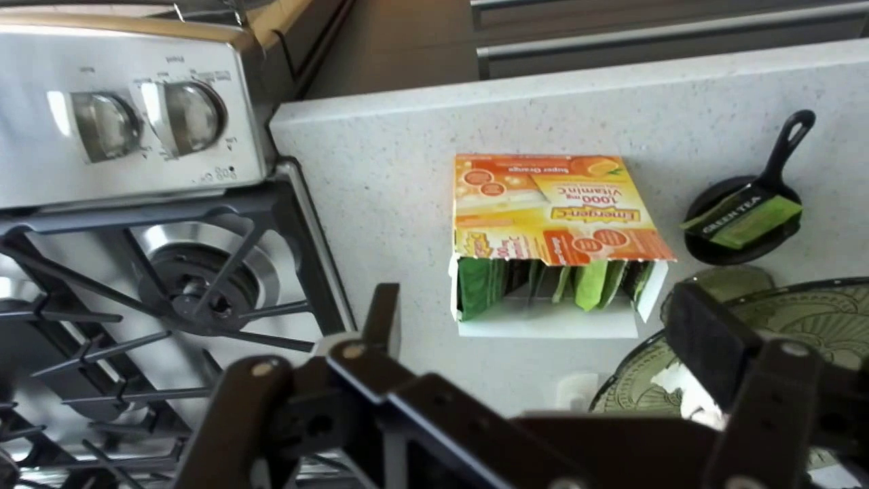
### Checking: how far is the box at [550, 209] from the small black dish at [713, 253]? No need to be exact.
roughly 20 cm

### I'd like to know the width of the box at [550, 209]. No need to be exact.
roughly 14 cm

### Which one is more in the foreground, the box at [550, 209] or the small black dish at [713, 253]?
the box

